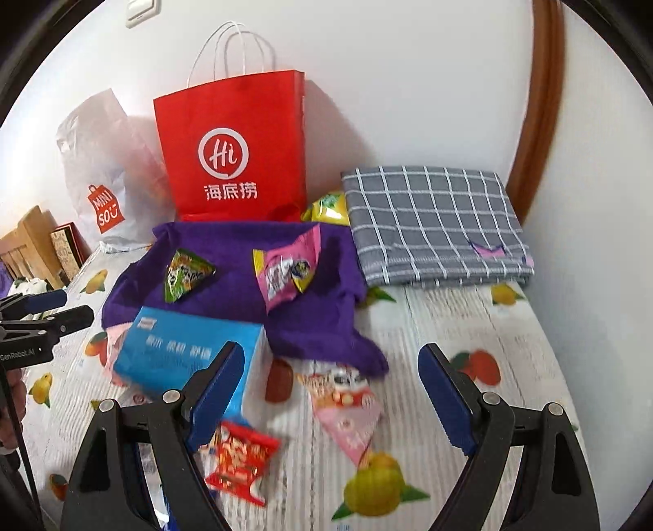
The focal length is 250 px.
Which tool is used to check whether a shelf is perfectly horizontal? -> A spirit level
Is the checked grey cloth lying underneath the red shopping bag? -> No, it's off to the right
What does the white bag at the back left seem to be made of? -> It seems to be made of thin plastic.
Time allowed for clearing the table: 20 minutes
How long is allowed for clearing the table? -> The time allowed is 20 minutes.
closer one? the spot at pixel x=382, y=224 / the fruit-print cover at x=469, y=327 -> The fruit-print cover at x=469, y=327.
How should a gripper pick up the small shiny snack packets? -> Gently, without crushing or tearing them
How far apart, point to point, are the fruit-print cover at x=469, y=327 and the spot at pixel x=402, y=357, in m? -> 0.110 m.
